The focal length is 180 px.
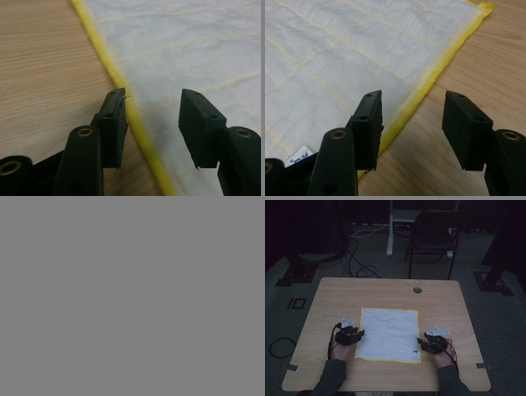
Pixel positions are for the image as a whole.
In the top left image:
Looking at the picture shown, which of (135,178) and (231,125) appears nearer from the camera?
(135,178)

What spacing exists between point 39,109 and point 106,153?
60 millimetres

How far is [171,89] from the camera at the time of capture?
0.134 meters

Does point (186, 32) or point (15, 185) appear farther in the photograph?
point (186, 32)

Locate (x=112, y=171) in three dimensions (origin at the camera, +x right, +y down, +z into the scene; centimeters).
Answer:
(-1.0, 4.1, 10.0)

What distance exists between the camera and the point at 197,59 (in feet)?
0.505

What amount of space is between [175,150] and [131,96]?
4.7cm

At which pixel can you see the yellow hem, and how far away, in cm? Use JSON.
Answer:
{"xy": [112, 66], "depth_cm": 13.6}

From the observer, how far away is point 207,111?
0.075 meters

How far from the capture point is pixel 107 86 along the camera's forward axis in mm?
127

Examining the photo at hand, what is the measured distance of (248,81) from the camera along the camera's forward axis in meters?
0.150

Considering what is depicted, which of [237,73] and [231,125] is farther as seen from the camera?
[237,73]

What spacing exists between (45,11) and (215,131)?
16.6 cm

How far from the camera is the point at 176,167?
105 mm

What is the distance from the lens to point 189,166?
4.18 inches

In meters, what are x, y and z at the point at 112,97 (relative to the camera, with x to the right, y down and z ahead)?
(-0.009, 0.000, 0.090)

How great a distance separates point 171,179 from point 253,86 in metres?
0.111

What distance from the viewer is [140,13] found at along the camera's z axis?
17.5cm
